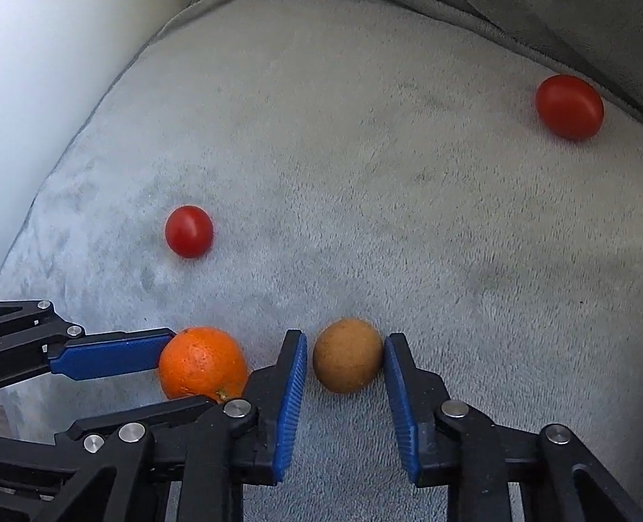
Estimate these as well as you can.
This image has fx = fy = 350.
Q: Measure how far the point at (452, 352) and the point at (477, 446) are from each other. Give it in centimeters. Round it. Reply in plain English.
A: Straight line: 6 cm.
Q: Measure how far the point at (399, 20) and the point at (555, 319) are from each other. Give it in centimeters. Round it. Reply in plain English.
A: Straight line: 19 cm.
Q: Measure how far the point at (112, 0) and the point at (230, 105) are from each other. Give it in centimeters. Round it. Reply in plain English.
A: Straight line: 20 cm.
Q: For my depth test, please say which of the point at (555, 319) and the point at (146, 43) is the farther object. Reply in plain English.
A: the point at (146, 43)
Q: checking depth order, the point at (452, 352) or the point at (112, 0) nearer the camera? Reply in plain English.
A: Closer: the point at (452, 352)
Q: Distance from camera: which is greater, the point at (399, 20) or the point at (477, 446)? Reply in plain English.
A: The point at (399, 20) is deeper.
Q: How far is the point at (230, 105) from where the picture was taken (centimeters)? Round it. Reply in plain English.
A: Looks like 19 cm.
